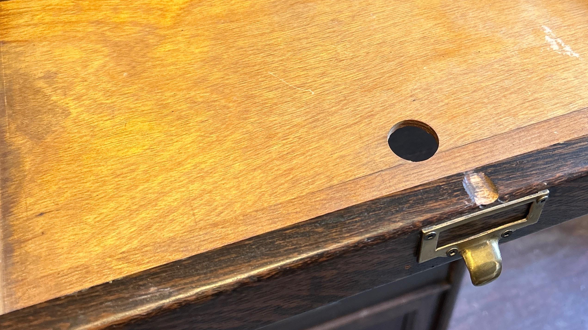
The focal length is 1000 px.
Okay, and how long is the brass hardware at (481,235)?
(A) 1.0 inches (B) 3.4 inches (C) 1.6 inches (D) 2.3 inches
(B) 3.4 inches
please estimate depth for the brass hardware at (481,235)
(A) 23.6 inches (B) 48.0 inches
(A) 23.6 inches
